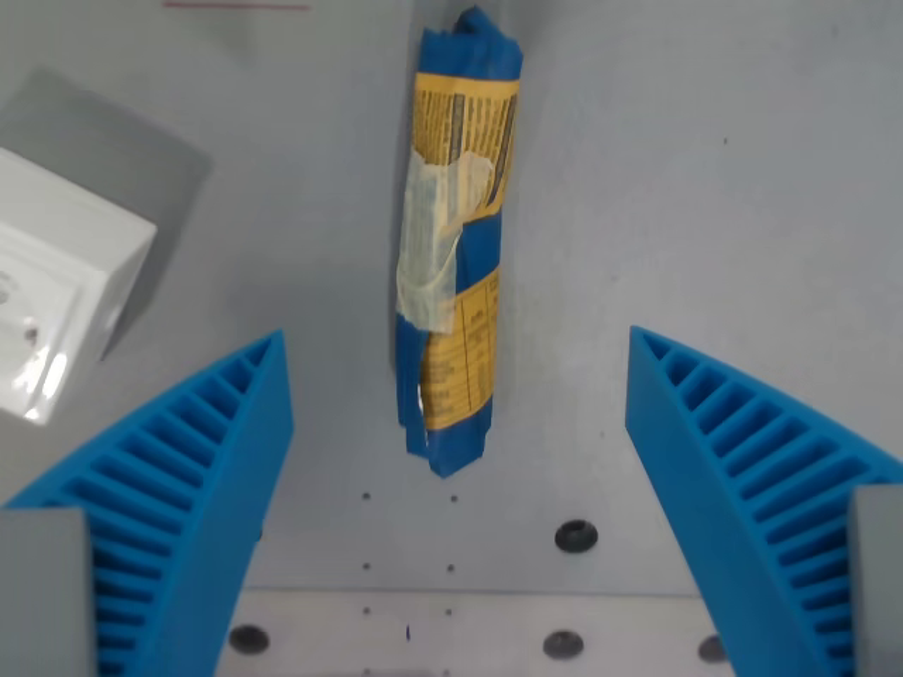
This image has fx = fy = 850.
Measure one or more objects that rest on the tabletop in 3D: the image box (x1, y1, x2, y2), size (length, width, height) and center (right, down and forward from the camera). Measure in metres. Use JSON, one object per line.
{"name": "blue and yellow package", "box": [396, 8, 522, 477], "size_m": [0.151, 0.035, 0.037], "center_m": [0.001, -0.027, 0.287]}

